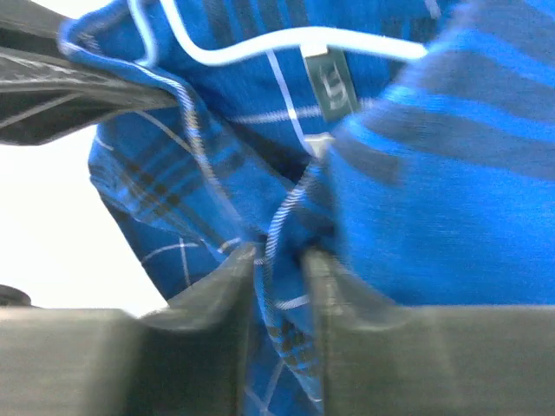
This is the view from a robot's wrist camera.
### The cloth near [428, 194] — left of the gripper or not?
no

